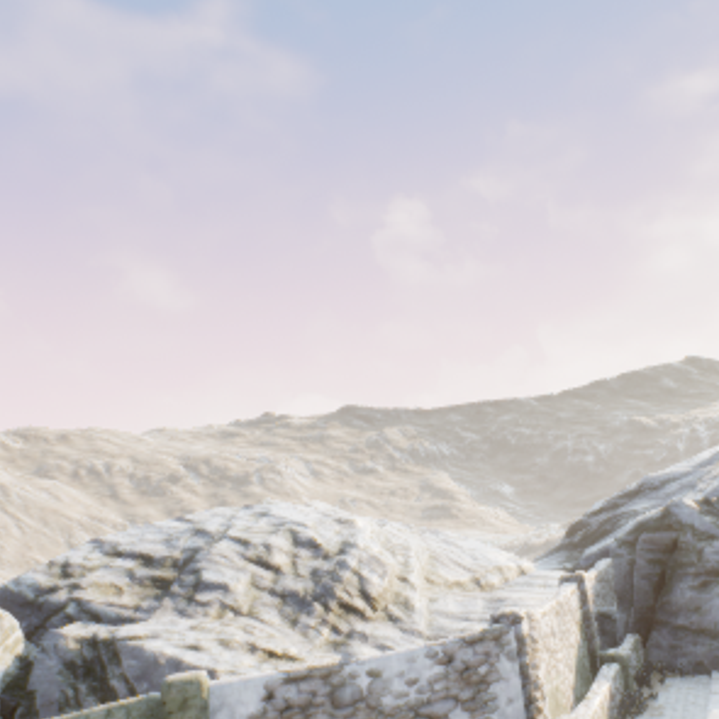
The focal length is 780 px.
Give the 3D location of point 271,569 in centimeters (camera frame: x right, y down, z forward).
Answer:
(-227, 608, 2317)

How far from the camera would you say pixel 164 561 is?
78.8ft

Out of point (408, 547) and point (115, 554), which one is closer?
point (115, 554)

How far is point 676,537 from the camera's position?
22.5 m

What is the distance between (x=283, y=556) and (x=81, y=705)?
8.62 metres

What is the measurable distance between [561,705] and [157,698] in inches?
327

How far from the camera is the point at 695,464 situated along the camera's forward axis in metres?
30.7

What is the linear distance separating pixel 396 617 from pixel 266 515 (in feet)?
26.8

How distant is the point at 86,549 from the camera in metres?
25.1

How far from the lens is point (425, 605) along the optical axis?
22274 millimetres

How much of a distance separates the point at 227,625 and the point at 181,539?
674cm

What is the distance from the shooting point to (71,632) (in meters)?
17.7

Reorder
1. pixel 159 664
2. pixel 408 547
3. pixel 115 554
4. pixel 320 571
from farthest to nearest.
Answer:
pixel 408 547 → pixel 115 554 → pixel 320 571 → pixel 159 664

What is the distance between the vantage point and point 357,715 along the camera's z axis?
13986mm

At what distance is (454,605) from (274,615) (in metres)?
5.24

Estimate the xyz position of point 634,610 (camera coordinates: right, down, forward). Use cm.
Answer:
(857, 785, 2281)

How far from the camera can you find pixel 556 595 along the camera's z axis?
18.4 metres

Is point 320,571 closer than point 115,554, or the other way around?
point 320,571

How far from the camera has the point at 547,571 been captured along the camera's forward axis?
1074 inches

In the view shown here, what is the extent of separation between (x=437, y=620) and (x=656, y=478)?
14.7 meters

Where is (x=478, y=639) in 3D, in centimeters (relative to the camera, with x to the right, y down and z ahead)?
(234, 535, 1452)

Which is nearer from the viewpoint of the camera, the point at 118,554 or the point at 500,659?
the point at 500,659

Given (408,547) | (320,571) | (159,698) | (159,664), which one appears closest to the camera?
(159,698)
